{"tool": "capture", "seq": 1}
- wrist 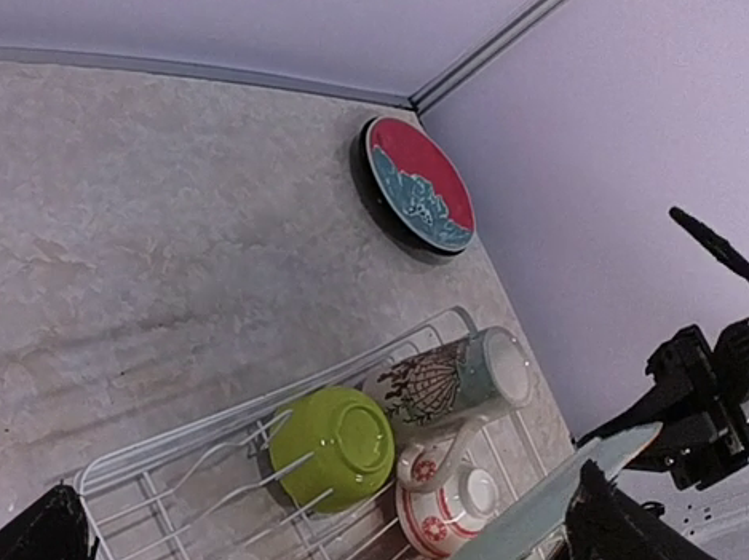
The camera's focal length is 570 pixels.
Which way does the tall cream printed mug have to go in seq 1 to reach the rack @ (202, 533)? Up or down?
down
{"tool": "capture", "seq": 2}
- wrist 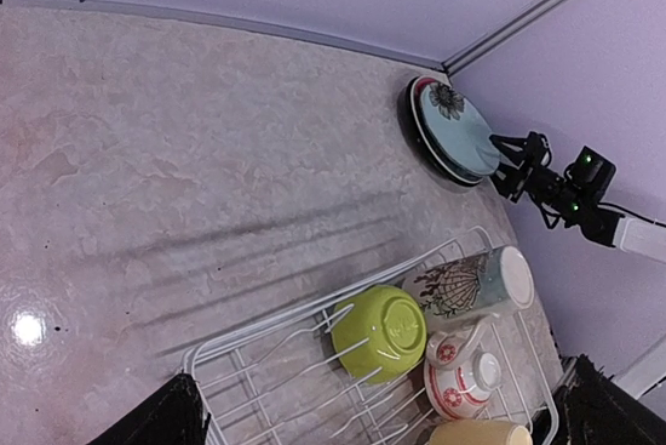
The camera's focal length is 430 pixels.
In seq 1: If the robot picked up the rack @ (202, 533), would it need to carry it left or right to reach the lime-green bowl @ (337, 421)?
right
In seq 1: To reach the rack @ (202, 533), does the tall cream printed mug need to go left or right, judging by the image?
left
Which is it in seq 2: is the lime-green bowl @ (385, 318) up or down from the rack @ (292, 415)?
up
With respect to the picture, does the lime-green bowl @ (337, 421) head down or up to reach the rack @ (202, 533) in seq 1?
down
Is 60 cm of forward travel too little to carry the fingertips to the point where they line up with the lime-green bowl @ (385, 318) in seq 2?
no
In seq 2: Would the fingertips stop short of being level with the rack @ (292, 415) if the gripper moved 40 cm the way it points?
no
